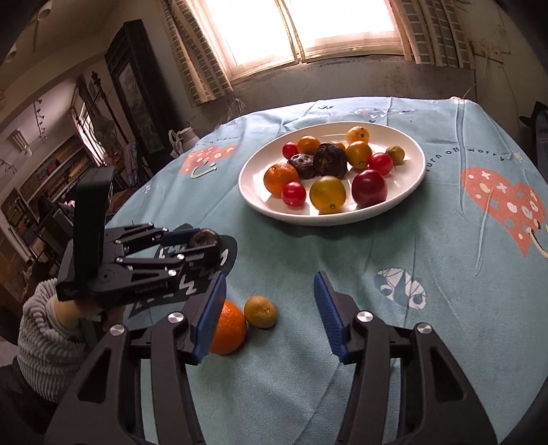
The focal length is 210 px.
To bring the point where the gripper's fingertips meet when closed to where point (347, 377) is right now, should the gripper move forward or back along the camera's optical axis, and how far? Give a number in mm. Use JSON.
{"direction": "back", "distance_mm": 25}

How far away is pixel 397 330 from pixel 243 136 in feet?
1.673

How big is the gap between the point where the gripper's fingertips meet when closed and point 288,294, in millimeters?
50

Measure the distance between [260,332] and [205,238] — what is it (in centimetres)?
12.3

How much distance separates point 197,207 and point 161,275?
0.643 ft

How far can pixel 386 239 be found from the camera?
0.172m

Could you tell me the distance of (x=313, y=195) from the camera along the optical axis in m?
0.209

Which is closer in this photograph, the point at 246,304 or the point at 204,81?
the point at 246,304

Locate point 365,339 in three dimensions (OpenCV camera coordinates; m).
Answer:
(0.035, 0.043, 0.064)

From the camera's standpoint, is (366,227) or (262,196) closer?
(366,227)

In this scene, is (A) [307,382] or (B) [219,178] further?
(B) [219,178]

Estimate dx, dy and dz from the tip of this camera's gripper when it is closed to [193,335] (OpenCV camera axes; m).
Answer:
(-0.032, 0.008, -0.059)

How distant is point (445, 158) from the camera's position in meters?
0.210

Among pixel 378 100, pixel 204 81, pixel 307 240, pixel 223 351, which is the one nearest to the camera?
pixel 223 351

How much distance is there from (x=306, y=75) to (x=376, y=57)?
0.396 meters

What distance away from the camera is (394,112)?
0.344 m

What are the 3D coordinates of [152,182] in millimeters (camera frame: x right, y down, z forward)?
(-326, -114, 505)

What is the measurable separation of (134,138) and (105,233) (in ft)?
6.698

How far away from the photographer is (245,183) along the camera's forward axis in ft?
0.928

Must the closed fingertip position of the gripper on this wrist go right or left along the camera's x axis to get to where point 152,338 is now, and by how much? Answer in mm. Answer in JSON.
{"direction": "left", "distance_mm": 45}

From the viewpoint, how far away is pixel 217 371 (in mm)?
136

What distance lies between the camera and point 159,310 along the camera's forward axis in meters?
0.200

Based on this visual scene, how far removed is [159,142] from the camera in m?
1.497

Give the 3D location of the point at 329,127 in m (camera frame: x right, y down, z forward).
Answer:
(0.105, -0.174, 0.343)

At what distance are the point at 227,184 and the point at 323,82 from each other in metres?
0.927

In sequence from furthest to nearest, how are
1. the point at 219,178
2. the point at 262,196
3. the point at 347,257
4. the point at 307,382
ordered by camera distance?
the point at 219,178 → the point at 262,196 → the point at 347,257 → the point at 307,382

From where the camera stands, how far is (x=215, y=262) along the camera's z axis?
0.232 meters
